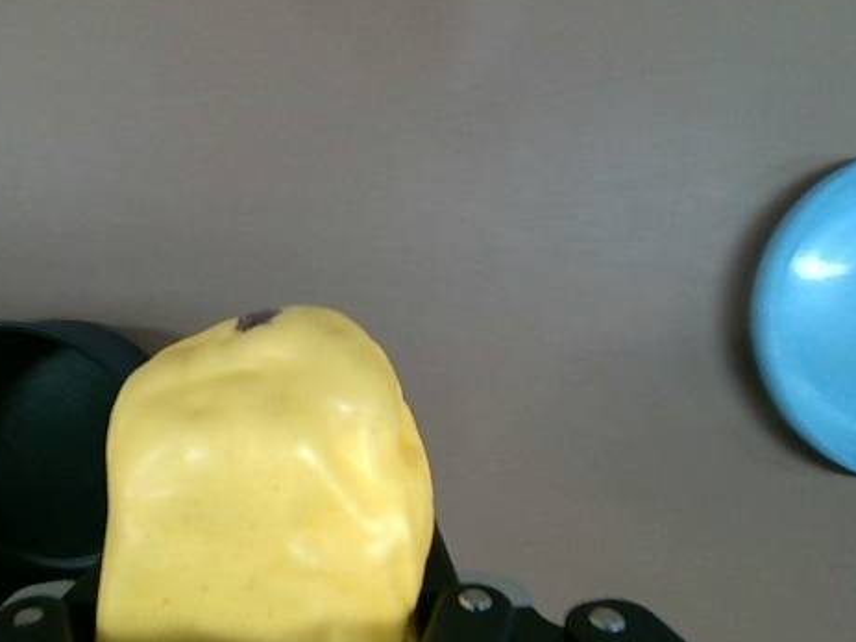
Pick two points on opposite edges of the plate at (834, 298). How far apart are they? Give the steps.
Actual size ≈ 16.8 cm
Opposite edges: (834, 172), (834, 459)
Apparent size = 459 − 172 = 287 px
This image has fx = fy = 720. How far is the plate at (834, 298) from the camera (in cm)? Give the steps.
Depth = focal length × actual size ÷ apparent size = 720 × 16.8 ÷ 287 = 42.1 cm
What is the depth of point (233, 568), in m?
0.10
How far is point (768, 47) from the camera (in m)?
0.43
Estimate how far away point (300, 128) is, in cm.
43.9
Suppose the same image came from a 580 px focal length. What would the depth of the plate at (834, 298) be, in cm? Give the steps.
Depth = focal length × actual size ÷ apparent size = 580 × 16.8 ÷ 287 = 34.0 cm
